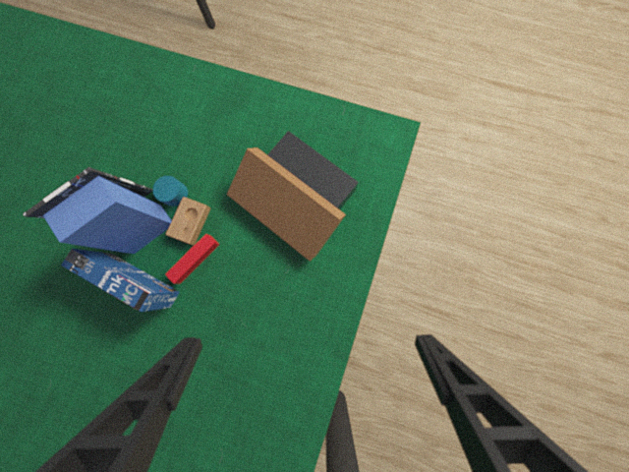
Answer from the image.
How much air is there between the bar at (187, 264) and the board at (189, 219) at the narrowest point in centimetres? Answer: ~1 centimetre.
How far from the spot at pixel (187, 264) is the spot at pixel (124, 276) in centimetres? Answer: ~8 centimetres.
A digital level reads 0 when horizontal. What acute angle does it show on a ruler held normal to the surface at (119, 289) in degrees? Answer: ~90°.
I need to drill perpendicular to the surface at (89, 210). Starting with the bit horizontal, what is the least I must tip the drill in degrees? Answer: ~90°.
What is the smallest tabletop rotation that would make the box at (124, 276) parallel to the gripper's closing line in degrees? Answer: ~28°.
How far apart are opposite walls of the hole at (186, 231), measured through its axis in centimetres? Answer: ~1 centimetre.
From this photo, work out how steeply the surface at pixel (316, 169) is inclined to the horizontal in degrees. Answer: ~0°.
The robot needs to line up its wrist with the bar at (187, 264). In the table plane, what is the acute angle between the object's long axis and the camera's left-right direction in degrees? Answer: ~46°.
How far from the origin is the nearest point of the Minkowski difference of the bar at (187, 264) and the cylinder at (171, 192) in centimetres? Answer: ~8 centimetres.
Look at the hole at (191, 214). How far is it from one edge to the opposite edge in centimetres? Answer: ~2 centimetres.
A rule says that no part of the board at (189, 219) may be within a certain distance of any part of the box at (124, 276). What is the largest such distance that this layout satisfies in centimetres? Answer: ~7 centimetres.
